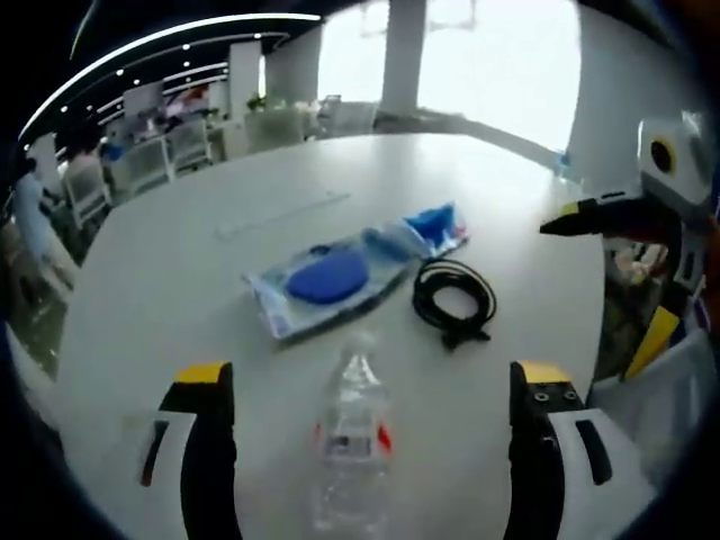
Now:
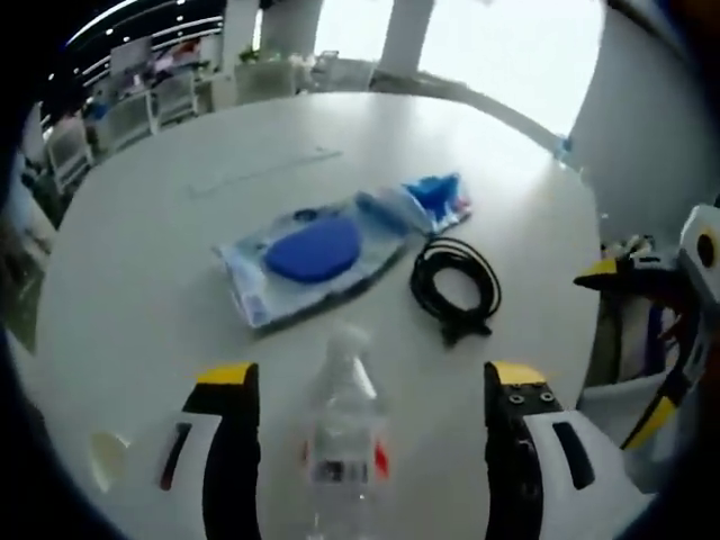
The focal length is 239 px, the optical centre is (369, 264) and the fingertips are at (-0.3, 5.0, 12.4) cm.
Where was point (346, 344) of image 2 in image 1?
[356, 347]
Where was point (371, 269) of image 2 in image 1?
[377, 290]
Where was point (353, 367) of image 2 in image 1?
[359, 362]
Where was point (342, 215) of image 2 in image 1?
[351, 248]
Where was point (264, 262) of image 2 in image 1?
[286, 288]
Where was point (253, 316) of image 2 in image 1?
[277, 330]
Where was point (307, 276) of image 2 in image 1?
[322, 298]
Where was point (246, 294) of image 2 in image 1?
[272, 313]
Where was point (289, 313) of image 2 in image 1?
[307, 327]
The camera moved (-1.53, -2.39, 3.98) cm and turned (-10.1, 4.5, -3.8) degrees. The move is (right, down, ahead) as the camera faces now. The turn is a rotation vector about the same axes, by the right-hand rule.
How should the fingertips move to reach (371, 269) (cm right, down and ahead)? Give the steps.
Same point in image 1: (377, 290)
Lens distortion: small
With the camera's turn undone = (377, 290) rotated by (10.1, -4.5, 3.8) degrees = (358, 248)
Parallax in y = 248 - 269 = -21 px
Pixels from centre = 248 - 264 = -16 px
Depth = (focal length · move down - pixels from centre · move ahead) / parallax = (239 · (-2.39) - (-16) · 3.98) / (-21) = (-571.21 - (-63.68)) / (-21) = -507.53 / (-21) = 24.2 cm
Right of the camera = (x - centre x) · depth / focal length = (371 - 369) · 24.2 / 239 = 0.2 cm
Down from the camera = (y - centre y) · depth / focal length = (269 - 264) · 24.2 / 239 = 0.5 cm
Offset = (right, down, depth) - fingertips = (0.2, 0.5, 24.2) - (-0.3, 5.0, 12.4) = (0.5, -4.5, 11.8) cm
Between the fingers? no
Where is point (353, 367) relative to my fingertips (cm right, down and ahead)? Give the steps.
Same point in image 1: (359, 362)
Lens distortion: small
With the camera's turn undone = (359, 362) rotated by (10.1, -4.5, 3.8) degrees = (336, 315)
Parallax in y = 315 - 367 = -52 px
Pixels from centre = 315 - 264 = 51 px
Depth = (focal length · move down - pixels from centre · move ahead) / parallax = (239 · (-2.39) - 51 · 3.98) / (-52) = (-571.21 - 202.98) / (-52) = -774.19 / (-52) = 14.9 cm
Right of the camera ≈ -1.0 cm
Down from the camera ≈ 6.9 cm
Offset = (right, down, depth) - fingertips = (-1.0, 6.9, 14.9) - (-0.3, 5.0, 12.4) = (-0.7, 1.9, 2.5) cm
Between the fingers? no
